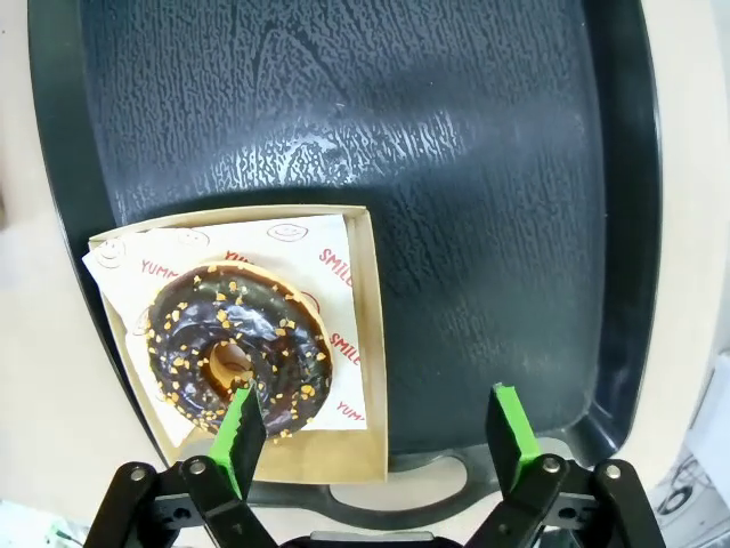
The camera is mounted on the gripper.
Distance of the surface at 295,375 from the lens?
Approximately 17.7 cm
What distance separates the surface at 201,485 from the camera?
Approximately 8.8 cm
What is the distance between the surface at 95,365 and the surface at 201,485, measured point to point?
Approximately 20.7 cm
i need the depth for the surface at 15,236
Approximately 20.4 cm
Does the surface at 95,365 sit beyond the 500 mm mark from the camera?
No
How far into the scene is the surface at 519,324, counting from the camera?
Approximately 20.4 cm
